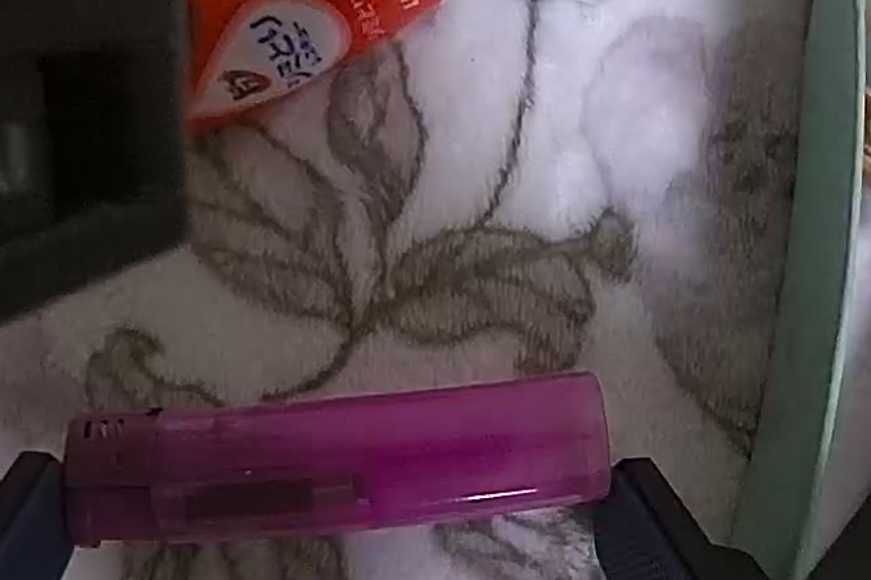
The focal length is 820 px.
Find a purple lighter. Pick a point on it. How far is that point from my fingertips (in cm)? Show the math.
Where the fingertips would meet: at (332, 467), depth: about 12.9 cm
Purple lighter: at (455, 453), depth: about 10.9 cm
Forward = object depth - fingertip depth = 10.9 - 12.9 = -2.0 cm
Right of the fingertips: about 1.7 cm
Down from the fingertips: about -0.7 cm
Total distance = sqrt(forward^2 + right^2 + down^2) = sqrt((-2.0)^2 + 1.7^2 + (-0.7)^2) = 2.7 cm
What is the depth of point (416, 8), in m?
0.13
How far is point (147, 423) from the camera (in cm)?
11.4
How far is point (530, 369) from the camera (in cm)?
12.9
